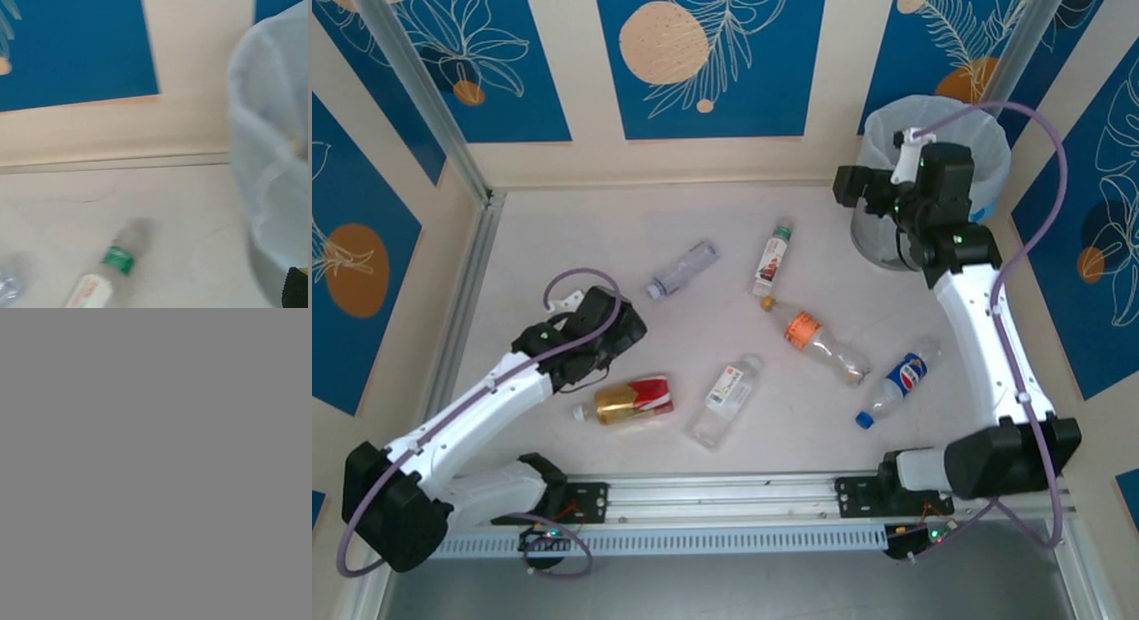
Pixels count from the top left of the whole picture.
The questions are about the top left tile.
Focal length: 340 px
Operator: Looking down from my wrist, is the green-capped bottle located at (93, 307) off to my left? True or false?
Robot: True
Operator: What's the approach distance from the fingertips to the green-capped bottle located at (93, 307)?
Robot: About 19.8 cm
